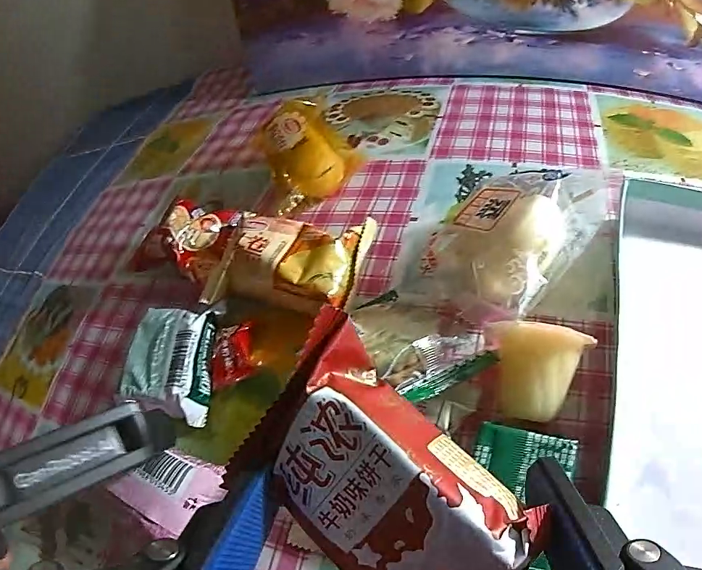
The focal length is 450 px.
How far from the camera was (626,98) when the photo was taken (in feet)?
1.04

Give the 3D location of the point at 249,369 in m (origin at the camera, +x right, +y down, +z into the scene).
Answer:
(-0.055, 0.044, 0.232)

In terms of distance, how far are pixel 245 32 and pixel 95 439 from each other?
464 mm

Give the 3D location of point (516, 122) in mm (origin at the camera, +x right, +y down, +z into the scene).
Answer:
(127, -133, 321)

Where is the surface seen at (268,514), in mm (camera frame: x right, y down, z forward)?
(-21, 54, 95)

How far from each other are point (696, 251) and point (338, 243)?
21.0cm

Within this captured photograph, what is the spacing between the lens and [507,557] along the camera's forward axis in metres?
0.07

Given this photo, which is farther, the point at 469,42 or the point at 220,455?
the point at 469,42

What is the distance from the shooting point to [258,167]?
37.3cm

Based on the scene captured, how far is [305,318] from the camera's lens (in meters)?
0.25

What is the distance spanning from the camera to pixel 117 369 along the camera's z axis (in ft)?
0.90

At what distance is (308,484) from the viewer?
0.308 ft

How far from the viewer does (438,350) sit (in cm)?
18.1

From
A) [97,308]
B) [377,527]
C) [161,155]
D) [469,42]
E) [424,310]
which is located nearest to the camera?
[377,527]

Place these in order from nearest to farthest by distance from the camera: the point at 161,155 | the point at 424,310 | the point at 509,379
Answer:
1. the point at 509,379
2. the point at 424,310
3. the point at 161,155

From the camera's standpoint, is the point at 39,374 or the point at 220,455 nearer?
the point at 220,455

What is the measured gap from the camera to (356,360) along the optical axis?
105mm

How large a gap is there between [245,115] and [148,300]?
246 mm

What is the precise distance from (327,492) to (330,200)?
247 mm

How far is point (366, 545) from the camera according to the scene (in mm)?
86

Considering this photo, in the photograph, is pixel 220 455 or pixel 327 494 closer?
pixel 327 494

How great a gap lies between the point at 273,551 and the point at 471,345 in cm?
13.0

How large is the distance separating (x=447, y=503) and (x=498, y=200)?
15.9 centimetres
